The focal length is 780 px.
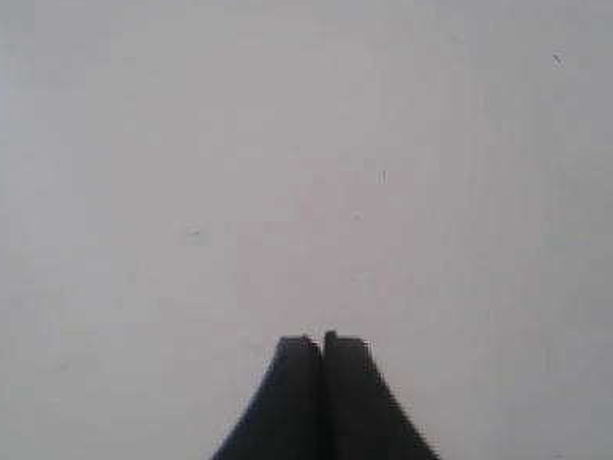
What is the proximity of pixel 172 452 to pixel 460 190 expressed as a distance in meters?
0.157

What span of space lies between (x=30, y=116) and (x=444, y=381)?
0.259 meters

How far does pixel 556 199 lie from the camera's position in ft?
1.042

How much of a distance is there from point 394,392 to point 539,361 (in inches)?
1.98

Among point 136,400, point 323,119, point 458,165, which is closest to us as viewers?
point 136,400

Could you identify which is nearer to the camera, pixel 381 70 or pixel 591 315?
pixel 591 315

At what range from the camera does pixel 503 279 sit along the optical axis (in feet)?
0.957

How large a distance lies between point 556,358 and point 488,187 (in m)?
0.087

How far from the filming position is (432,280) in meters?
0.295

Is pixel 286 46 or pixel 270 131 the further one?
pixel 286 46

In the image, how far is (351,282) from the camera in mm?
299

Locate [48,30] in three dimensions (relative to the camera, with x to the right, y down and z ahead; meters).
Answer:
(-0.156, -0.120, 0.467)

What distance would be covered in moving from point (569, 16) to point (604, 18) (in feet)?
0.057

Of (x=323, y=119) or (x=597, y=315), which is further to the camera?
(x=323, y=119)

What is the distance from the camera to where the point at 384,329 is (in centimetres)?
28.2

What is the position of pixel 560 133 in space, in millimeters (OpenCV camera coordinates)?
(114, -43, 347)

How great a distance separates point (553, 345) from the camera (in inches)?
10.59

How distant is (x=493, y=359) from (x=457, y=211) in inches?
2.90

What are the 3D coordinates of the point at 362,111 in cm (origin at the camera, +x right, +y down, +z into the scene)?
(2.7, -5.8, 37.4)

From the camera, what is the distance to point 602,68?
37.8 cm

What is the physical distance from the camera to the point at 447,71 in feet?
1.280

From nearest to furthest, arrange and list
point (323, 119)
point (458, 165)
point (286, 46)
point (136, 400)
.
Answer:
point (136, 400) → point (458, 165) → point (323, 119) → point (286, 46)

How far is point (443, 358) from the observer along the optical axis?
0.270 m
